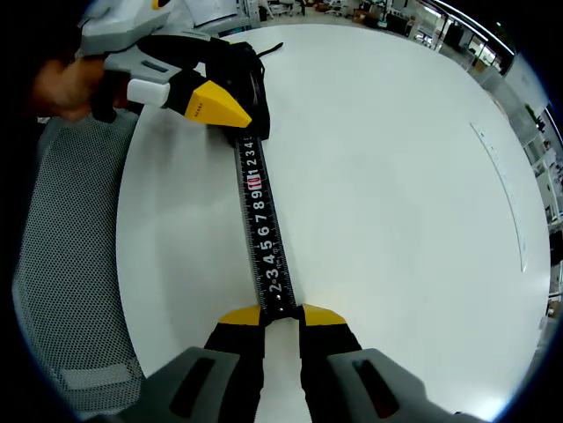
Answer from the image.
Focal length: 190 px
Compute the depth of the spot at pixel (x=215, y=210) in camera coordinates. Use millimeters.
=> roughly 148 millimeters
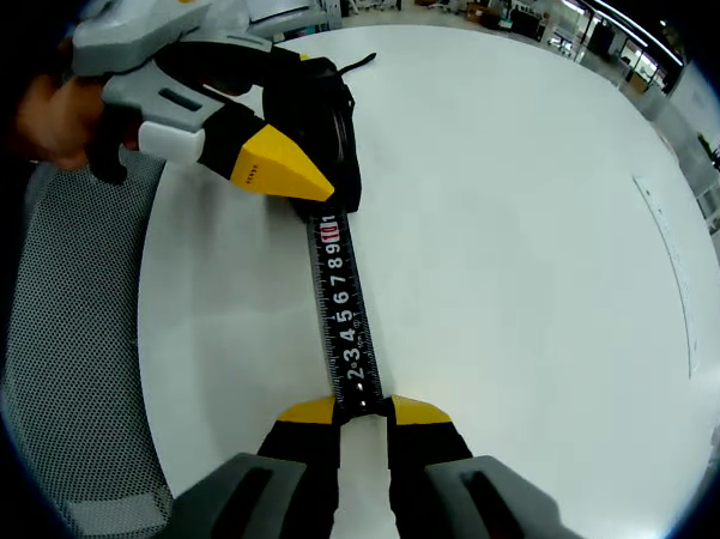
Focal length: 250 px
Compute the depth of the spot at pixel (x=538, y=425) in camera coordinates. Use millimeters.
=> roughly 105 millimeters
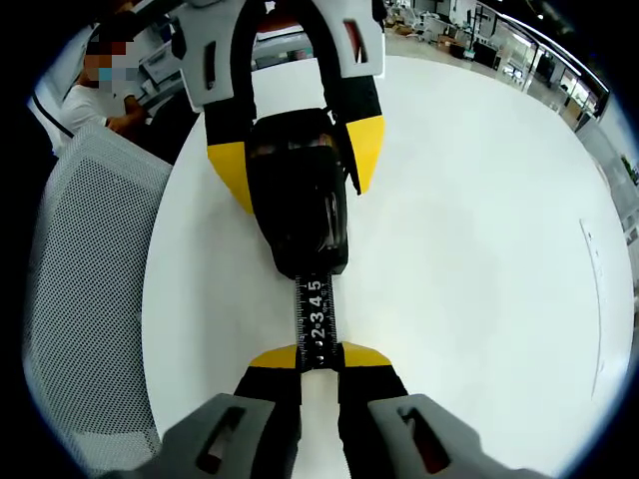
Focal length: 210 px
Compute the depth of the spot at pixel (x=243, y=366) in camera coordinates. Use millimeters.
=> roughly 122 millimeters
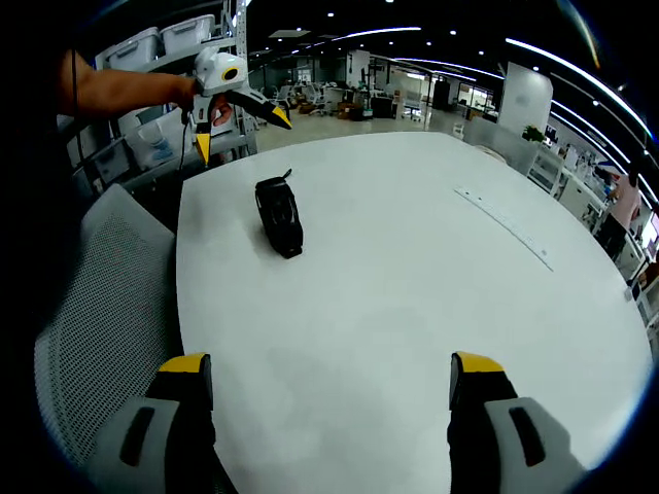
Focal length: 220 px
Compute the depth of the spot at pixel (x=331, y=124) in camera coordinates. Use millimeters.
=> roughly 3772 millimeters
